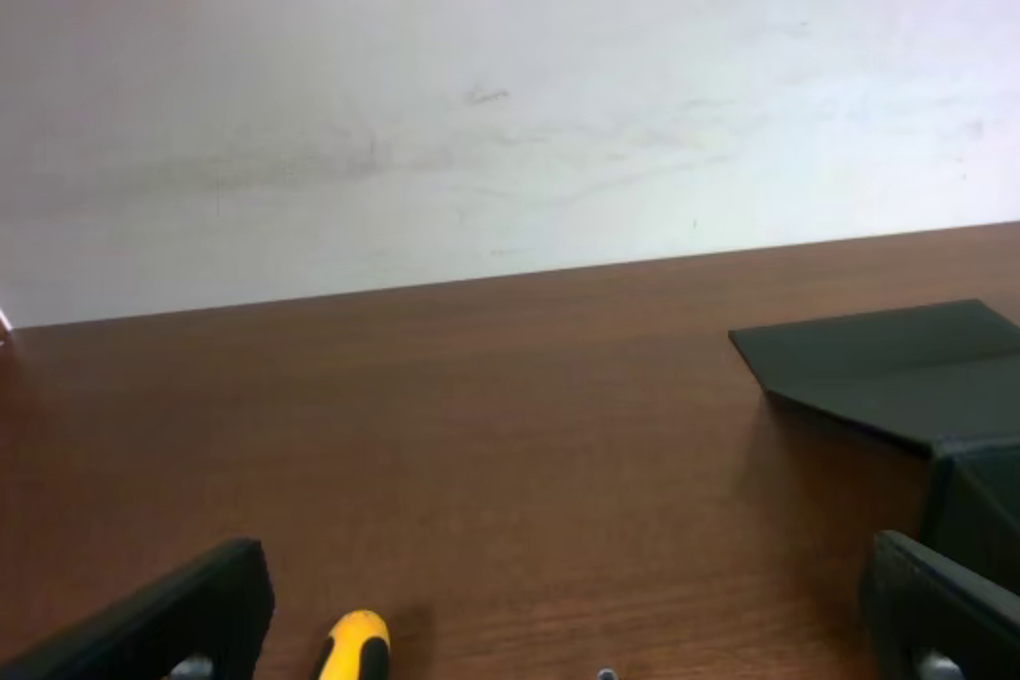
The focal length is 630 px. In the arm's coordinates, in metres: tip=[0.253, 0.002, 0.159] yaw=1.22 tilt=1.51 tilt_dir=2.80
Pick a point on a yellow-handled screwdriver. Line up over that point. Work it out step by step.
Yellow-handled screwdriver: at (364, 654)
Spot straight below the gripper: below the picture
Offset right in the picture: about -0.092 m
Offset up in the picture: about 0.083 m
Picture right, in the arm's axes = (cos(yaw), sin(yaw)) = (cos(1.22), sin(1.22)) = (0.344, 0.939)
Picture up, in the arm's axes = (-sin(yaw), cos(yaw)) = (-0.939, 0.344)
Move = offset right * picture right + offset up * picture up = -0.092 * (0.344, 0.939) + 0.083 * (-0.939, 0.344) = (-0.110, -0.058) m
Target = tip + move = (0.253, 0.002) + (-0.110, -0.058) = (0.143, -0.056) m
Length of the move = sqrt((-0.110)^2 + (-0.058)^2) = 0.124 m
Lined up before moving (within 0.02 m)? 0.124 >= 0.02, so no
